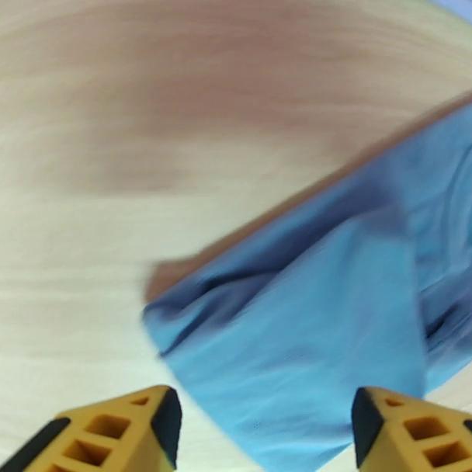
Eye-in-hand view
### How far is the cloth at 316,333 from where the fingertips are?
8.1 cm

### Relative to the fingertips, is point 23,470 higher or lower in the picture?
lower

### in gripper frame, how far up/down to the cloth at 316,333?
down 3.5 cm

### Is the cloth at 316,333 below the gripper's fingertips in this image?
no

